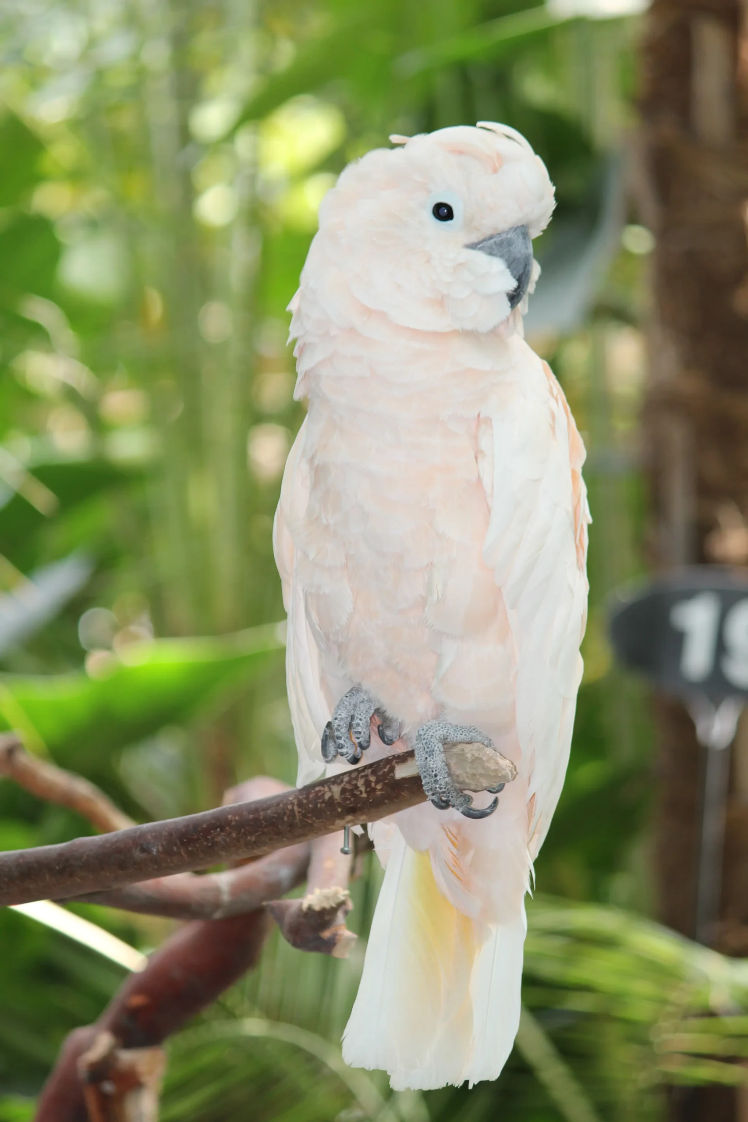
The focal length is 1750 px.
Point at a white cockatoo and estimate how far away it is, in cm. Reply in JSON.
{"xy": [436, 573], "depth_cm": 83.8}
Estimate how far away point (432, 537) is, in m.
0.838
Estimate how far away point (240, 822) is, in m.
0.826
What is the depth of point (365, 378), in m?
0.810
